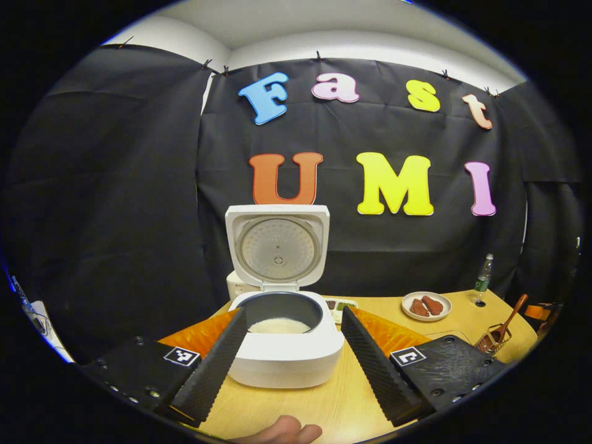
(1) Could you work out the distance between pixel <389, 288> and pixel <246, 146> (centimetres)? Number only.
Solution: 91.8
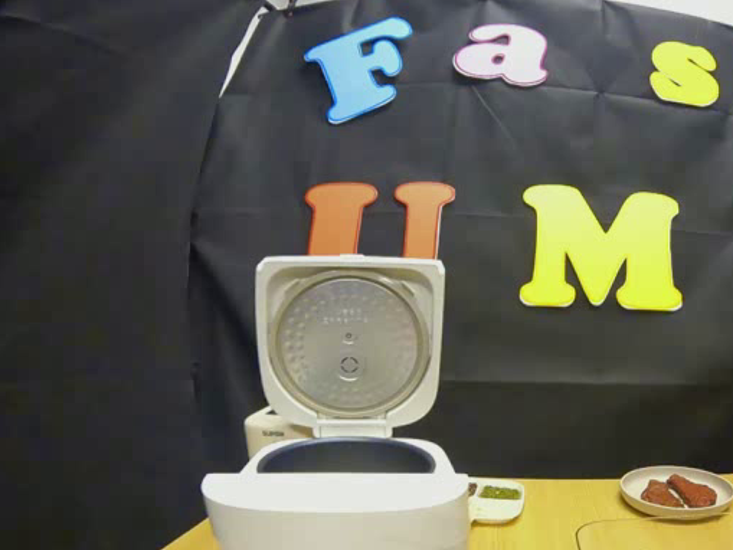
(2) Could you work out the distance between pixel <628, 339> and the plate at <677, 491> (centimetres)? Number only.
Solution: 34.5
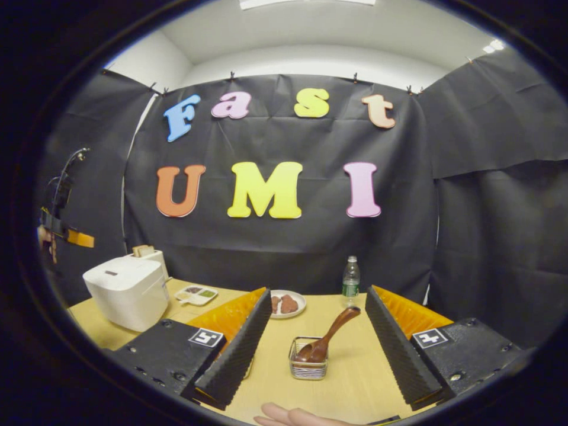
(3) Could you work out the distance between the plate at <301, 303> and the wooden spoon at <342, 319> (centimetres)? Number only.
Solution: 35.6
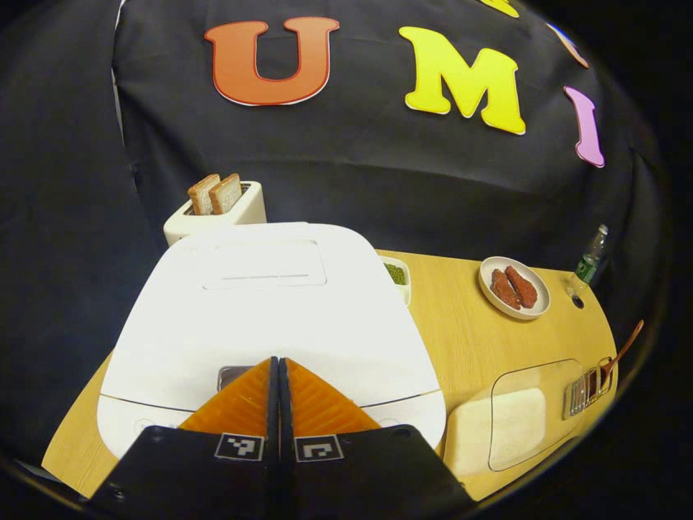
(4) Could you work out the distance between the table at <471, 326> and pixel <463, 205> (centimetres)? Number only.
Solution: 34.4
